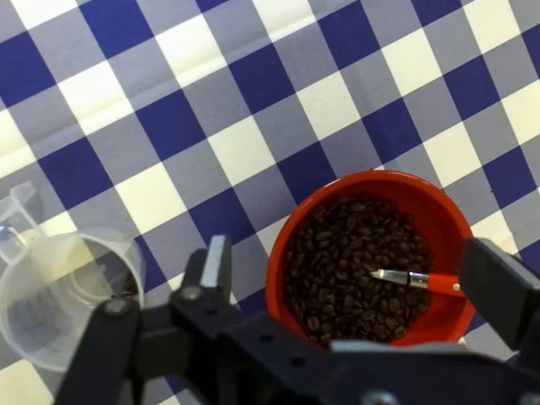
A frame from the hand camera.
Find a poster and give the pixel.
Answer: I don't see a poster.
